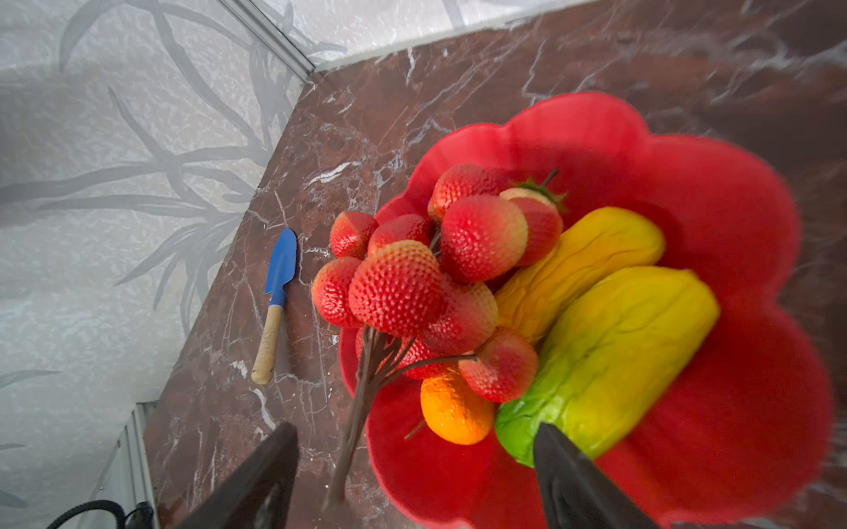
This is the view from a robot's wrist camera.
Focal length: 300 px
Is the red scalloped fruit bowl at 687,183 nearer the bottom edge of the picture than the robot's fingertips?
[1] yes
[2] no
2

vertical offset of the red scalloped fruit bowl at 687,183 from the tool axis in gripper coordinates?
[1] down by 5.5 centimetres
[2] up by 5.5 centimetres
2

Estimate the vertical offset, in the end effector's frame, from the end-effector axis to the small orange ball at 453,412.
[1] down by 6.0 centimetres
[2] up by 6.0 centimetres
1

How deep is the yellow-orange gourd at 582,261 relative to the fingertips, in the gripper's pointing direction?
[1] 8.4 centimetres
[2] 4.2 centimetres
1

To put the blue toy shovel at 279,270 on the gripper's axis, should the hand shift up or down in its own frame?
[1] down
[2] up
1

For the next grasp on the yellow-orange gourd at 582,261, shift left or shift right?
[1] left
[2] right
2

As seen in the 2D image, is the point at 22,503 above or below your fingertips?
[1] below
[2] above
1

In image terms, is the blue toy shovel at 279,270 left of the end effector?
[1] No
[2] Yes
2

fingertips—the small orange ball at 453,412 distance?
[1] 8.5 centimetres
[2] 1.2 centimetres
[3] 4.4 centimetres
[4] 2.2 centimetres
1

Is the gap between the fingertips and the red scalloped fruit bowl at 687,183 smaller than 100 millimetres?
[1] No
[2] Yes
1

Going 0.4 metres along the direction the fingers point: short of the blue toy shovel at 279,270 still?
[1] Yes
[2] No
2

